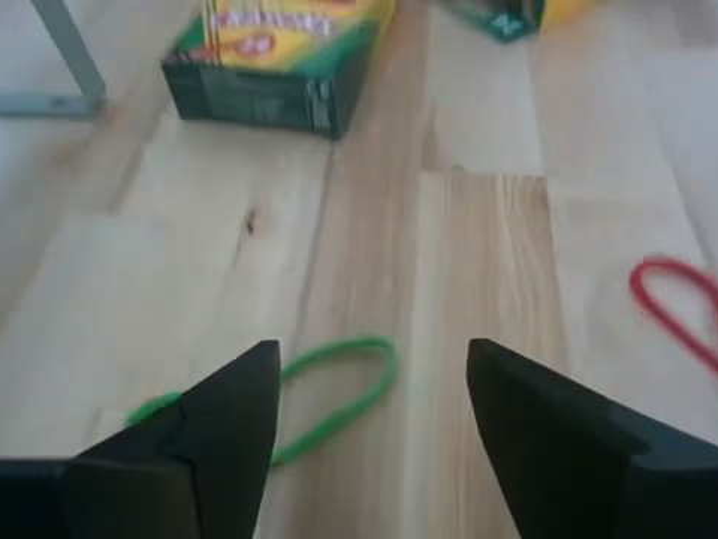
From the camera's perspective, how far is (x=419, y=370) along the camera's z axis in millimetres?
137

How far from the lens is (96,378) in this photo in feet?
0.457

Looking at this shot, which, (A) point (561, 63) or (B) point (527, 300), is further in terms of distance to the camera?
(A) point (561, 63)

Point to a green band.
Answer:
[329,381]

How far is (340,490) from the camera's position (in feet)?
0.394

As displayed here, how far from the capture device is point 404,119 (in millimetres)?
197

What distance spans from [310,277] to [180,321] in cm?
4.3

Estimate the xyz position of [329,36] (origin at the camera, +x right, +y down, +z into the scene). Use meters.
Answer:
(-0.011, -0.089, 0.185)

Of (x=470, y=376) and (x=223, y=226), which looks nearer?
(x=470, y=376)

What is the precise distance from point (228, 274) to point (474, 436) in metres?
0.090

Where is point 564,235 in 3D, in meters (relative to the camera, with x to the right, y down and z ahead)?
(0.067, -0.011, 0.161)

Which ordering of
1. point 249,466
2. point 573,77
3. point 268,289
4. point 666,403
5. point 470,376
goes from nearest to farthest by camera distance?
point 249,466, point 470,376, point 666,403, point 268,289, point 573,77

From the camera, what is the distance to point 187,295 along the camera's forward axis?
0.506 ft

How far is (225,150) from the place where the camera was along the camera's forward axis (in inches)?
7.56

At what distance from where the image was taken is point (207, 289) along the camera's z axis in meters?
0.155

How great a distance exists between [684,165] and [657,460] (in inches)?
6.02

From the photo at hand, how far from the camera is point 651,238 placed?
0.158 meters

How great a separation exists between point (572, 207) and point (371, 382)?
0.301 ft
